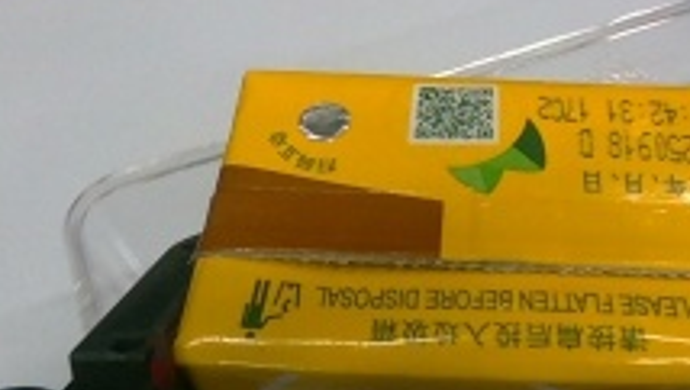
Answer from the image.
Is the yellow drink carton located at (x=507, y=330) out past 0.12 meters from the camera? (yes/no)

No.

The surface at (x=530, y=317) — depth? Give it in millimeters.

68 millimeters.

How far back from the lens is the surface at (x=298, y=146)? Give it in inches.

3.3 inches.

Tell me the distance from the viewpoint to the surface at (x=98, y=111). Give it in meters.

0.266 meters.

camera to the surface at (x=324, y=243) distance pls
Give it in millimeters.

75 millimeters.

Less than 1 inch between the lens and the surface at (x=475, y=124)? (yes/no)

No.

